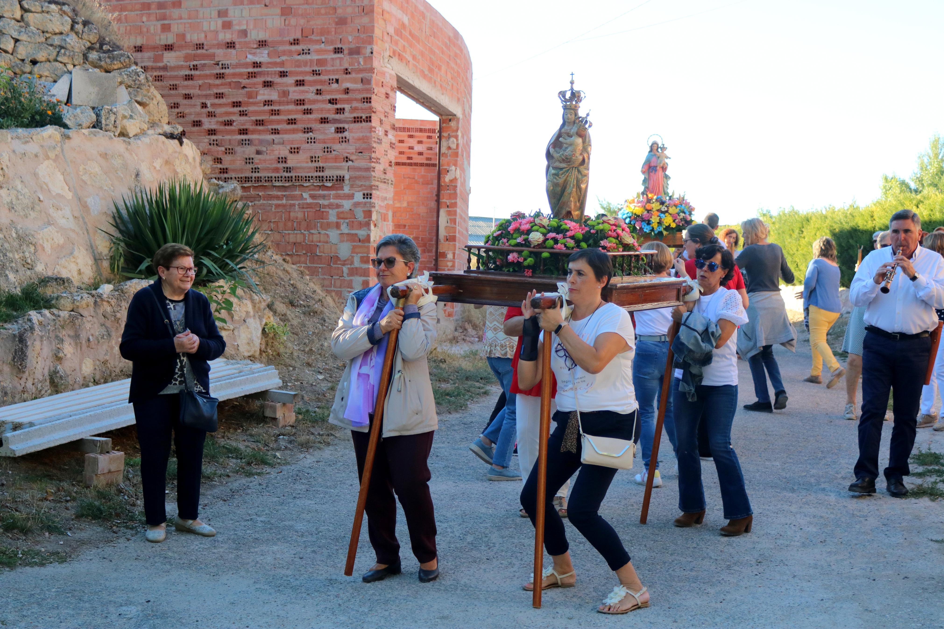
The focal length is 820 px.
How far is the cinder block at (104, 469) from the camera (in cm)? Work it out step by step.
Opposite edges: (84, 469), (123, 469)
True size ≈ 25.5 cm
Apparent size = 123 − 84 = 39 px
Distance = focal length × true size / apparent size = 820 × 25.5 / 39 = 536.2 cm
